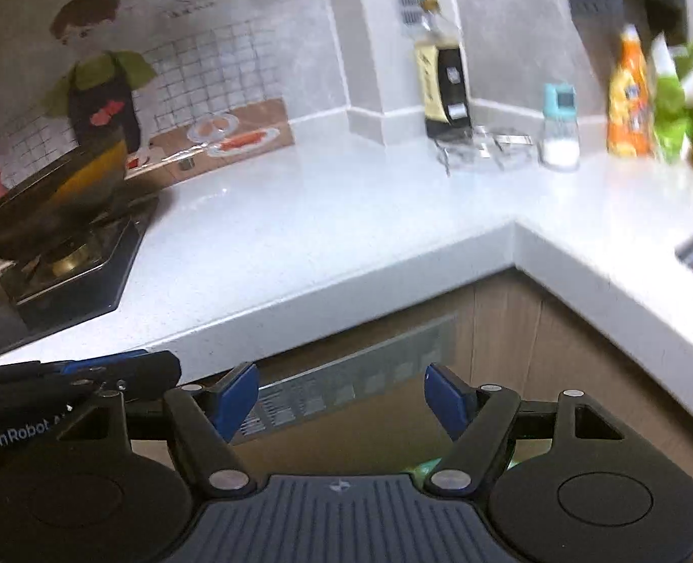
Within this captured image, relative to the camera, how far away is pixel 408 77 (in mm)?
627

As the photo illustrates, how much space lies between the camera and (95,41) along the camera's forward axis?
545 mm

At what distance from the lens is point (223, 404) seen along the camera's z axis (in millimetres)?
99

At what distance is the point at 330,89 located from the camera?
77.5cm

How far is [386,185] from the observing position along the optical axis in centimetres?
49.8

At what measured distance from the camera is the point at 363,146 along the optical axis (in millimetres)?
697

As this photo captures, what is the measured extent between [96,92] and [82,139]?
0.11 meters

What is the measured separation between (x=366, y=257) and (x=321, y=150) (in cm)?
44.1

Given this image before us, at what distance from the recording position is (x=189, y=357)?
0.31 meters

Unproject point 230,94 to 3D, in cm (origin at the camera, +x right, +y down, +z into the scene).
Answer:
(-24.9, -40.2, 71.6)

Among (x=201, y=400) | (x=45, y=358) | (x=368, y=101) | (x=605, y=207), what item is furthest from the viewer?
(x=368, y=101)

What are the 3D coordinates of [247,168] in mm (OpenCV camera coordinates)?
(-200, -228, 723)

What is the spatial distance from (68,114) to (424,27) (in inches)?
29.90

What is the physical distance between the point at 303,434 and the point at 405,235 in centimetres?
26.7

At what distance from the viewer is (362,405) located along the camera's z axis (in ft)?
1.44

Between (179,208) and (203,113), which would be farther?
(203,113)

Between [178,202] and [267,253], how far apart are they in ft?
1.14

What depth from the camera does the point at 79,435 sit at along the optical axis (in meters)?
0.07

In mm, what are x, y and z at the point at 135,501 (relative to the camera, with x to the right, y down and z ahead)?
(-34, 35, 46)

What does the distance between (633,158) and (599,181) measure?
0.523 ft

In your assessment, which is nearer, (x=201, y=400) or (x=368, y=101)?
(x=201, y=400)

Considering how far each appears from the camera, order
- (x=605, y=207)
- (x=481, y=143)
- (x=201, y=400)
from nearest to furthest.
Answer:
(x=201, y=400) → (x=605, y=207) → (x=481, y=143)
